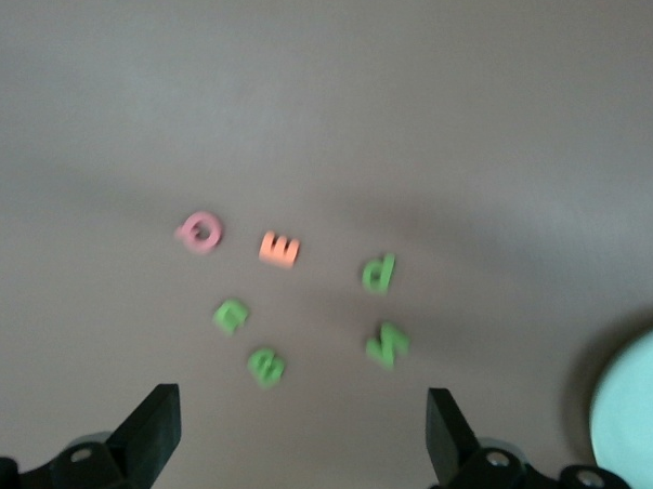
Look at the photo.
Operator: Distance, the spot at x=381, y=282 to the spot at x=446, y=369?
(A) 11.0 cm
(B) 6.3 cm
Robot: A
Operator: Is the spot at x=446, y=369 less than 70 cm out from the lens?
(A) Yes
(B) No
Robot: A
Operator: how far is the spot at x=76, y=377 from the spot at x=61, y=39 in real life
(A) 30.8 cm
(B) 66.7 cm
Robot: A
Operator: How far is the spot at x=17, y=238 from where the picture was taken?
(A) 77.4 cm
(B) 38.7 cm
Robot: B
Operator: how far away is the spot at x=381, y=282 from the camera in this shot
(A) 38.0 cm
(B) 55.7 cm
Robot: A
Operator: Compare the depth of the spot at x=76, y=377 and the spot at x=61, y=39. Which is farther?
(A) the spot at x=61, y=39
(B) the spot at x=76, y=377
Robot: B
